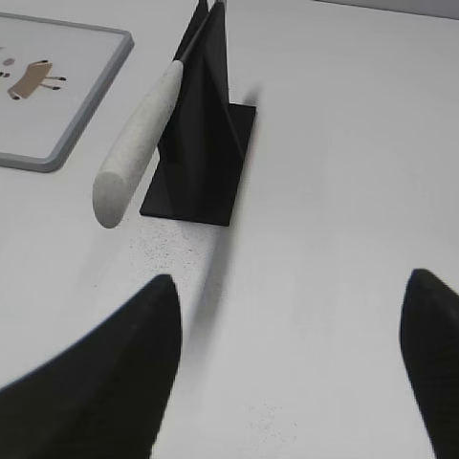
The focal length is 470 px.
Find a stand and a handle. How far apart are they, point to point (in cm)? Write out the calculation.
Stand: at (207, 143), depth ≈ 41.2 cm
Handle: at (140, 143), depth ≈ 26.3 cm
Offset in the image plane ≈ 2.3 cm
Depth offset = 41.2 - 26.3 = 14.9 cm
Total distance = √(offset in the image plane² + depth offset²) = √(2.3² + 14.9²) = 15.1 cm
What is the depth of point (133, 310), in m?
0.096
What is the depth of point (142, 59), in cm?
53.9
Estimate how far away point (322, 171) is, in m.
0.464
